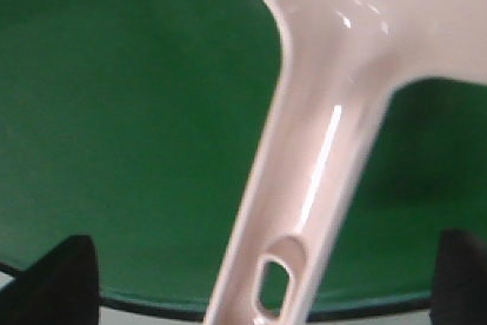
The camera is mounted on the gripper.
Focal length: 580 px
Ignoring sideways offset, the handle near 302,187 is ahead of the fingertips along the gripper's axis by 0.04 meters.
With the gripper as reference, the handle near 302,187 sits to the right.
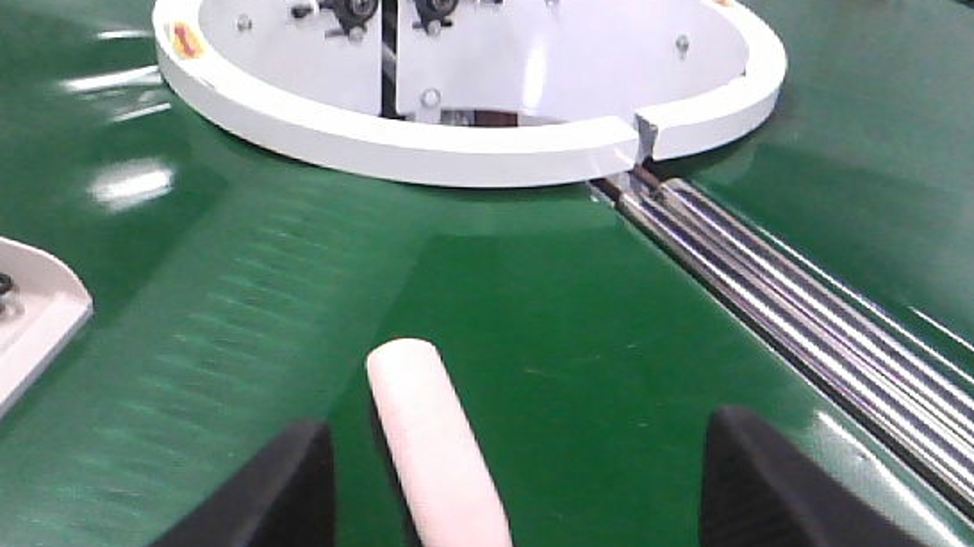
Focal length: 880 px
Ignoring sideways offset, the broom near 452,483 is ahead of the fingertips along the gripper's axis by 0.22 meters.
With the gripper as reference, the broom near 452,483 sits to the left.
